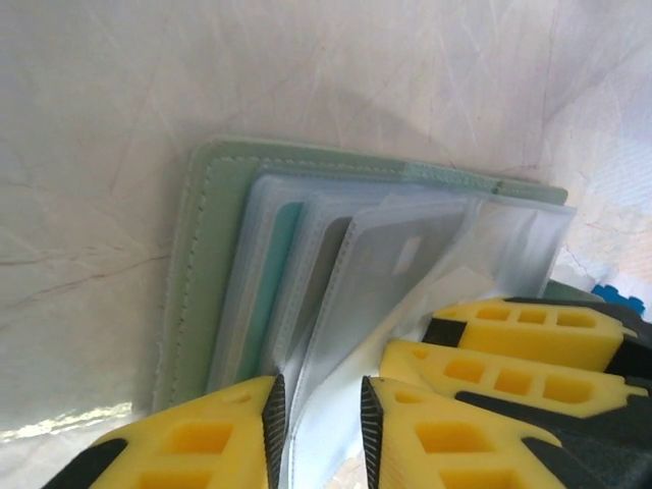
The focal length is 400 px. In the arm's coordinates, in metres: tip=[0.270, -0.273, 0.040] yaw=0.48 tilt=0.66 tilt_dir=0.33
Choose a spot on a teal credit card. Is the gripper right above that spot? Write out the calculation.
Teal credit card: pixel (278, 266)
Spot straight below the gripper: (304, 377)
Offset right in the image ~ -0.003 m
Offset up in the image ~ 0.032 m
Image right, in the arm's axes = (cos(yaw), sin(yaw)) = (cos(0.48), sin(0.48)) = (0.887, 0.462)
Image up, in the arm's axes = (-sin(yaw), cos(yaw)) = (-0.462, 0.887)
Move = offset right * image right + offset up * image up = -0.003 * (0.887, 0.462) + 0.032 * (-0.462, 0.887) = (-0.017, 0.027) m
Target = tip + move = (0.270, -0.273) + (-0.017, 0.027) = (0.253, -0.246) m
Distance to move = sqrt((-0.017)**2 + 0.027**2) = 0.032 m
Lined up (within 0.02 m)? 0.032 >= 0.02, so no
